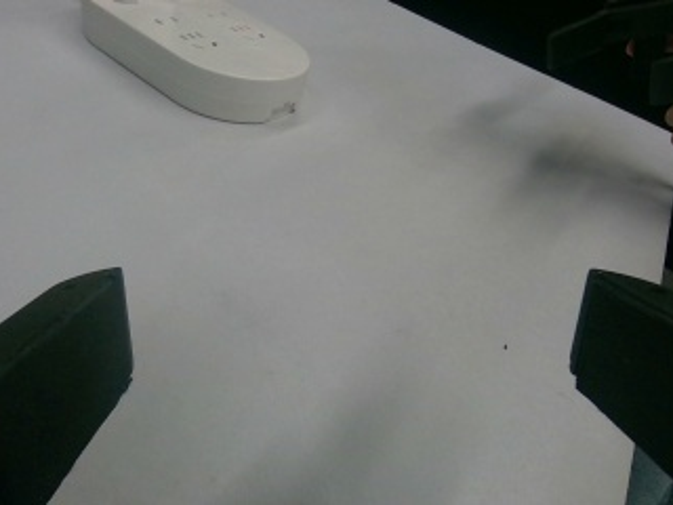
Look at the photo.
Along the viewing direction, how far away is point (606, 327)? Answer in cm.
Answer:
It's roughly 8.2 cm from the lens.
Checking: how far is point (474, 413) from my camera right now? Answer in cm.
Answer:
Looks like 18.5 cm.
is point (97, 238) further away than 34 cm from cam
Answer yes or no.
Answer:
No.
Out of point (564, 407) and point (373, 417), which one is the farther away?
Answer:
Point (564, 407) lies farther out.
Find the depth of point (272, 354). Answer in cm.
Answer:
Approximately 17.7 cm.
Would you say point (108, 432) lies more than 18 cm from where the camera is? Answer yes or no.
Answer:
No.
